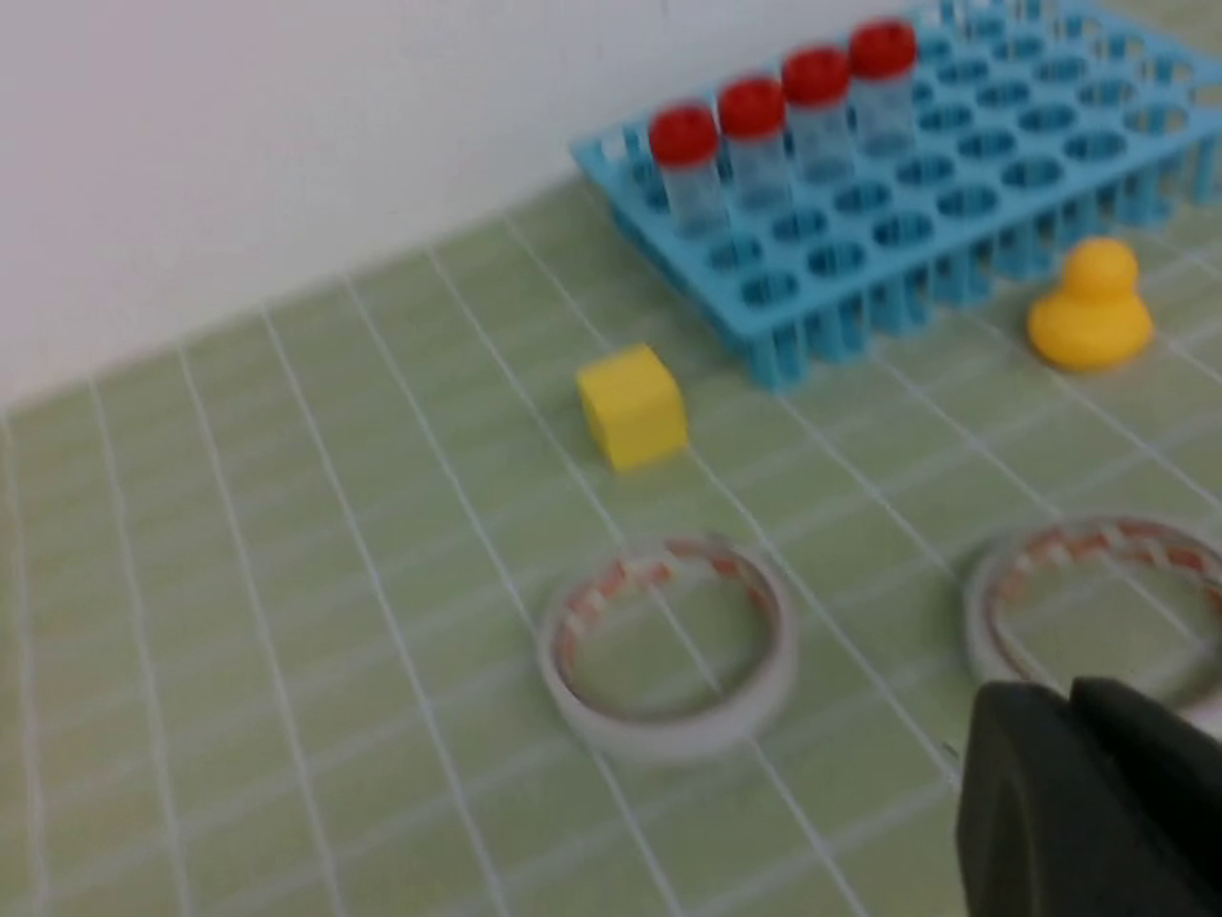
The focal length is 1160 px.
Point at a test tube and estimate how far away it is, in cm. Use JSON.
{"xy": [812, 71], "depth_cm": 54.3}
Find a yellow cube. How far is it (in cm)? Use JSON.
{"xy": [631, 392], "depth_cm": 51.9}
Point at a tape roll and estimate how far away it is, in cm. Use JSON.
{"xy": [680, 740], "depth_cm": 40.8}
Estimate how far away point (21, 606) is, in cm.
55.8
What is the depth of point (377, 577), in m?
0.521
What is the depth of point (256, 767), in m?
0.456
